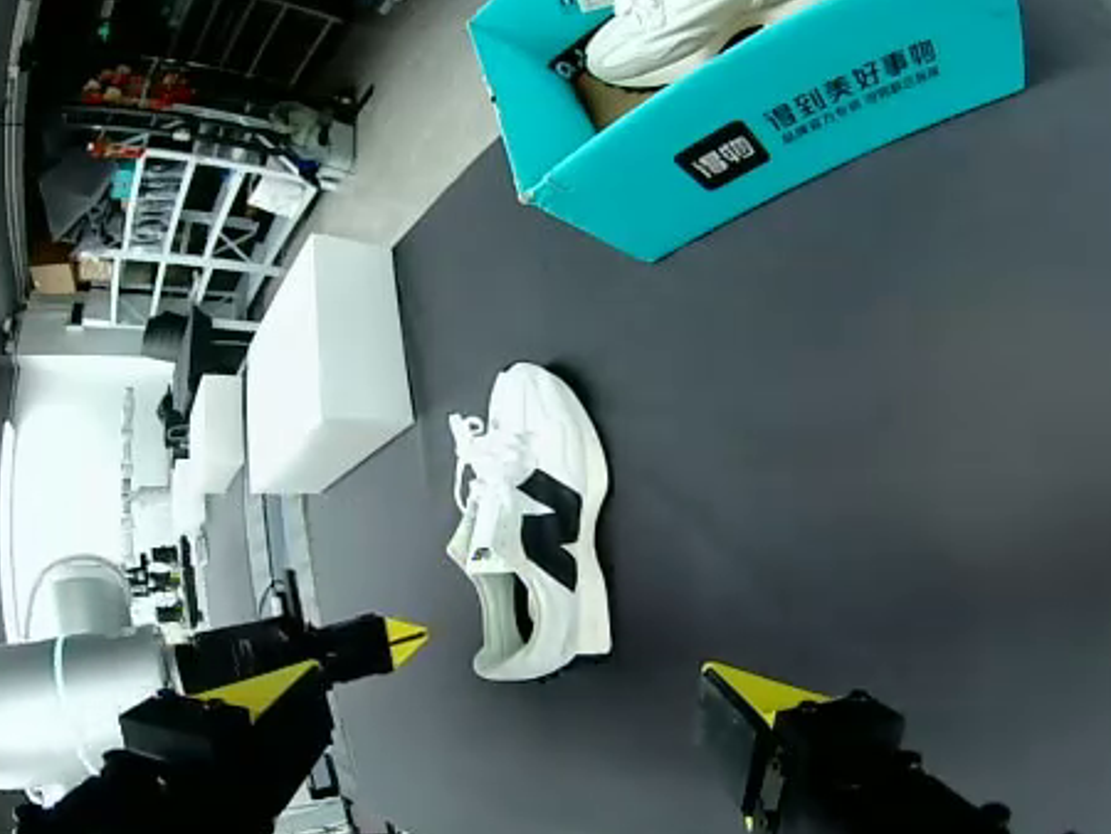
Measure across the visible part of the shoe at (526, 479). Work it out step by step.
Actual size ≈ 28.5 cm
Edge pixels: (525, 363), (530, 679)
Apparent size = √((530 - 525)² + (679 - 363)²) = 316 px
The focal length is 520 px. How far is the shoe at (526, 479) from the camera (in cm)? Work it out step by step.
Distance = focal length × actual size / apparent size = 520 × 28.5 / 316 = 46.9 cm
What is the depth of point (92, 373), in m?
3.609
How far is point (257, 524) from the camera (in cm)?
139.5
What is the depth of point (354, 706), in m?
0.904
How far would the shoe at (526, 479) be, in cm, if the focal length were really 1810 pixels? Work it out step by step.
Distance = focal length × actual size / apparent size = 1810 × 28.5 / 316 = 163.2 cm
